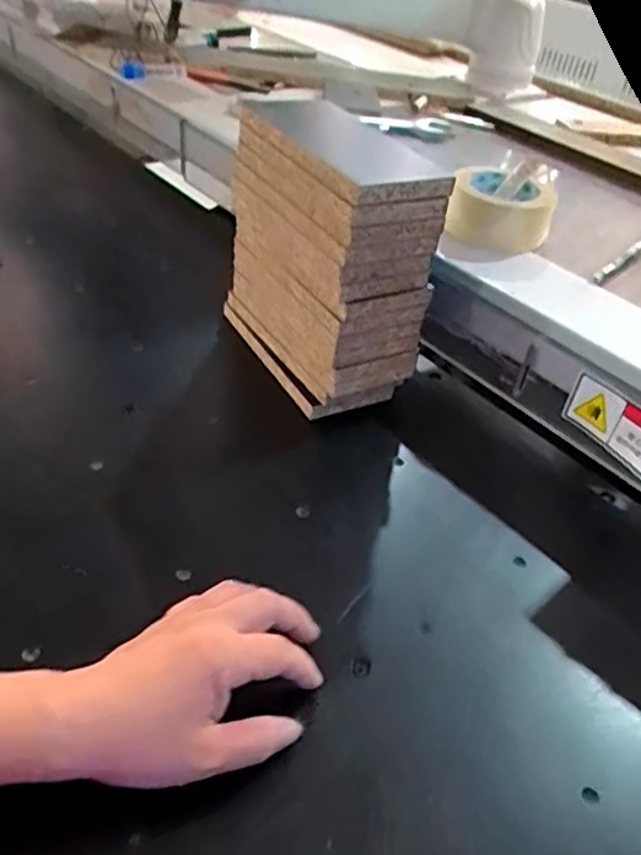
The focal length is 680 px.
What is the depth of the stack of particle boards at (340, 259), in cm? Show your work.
Edge pixels: (315, 99), (315, 419)
Actual span ~ 30.0 cm
Span in pixels = 419 - 99 = 320 px
Distance = focal length * actual span / span in pixels = 680 * 30.0 / 320 = 63.8 cm
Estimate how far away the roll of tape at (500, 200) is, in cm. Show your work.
Edge pixels: (448, 205), (557, 205)
Actual span ~ 11.8 cm
Span in pixels = 557 - 448 = 109 px
Distance = focal length * actual span / span in pixels = 680 * 11.8 / 109 = 73.6 cm
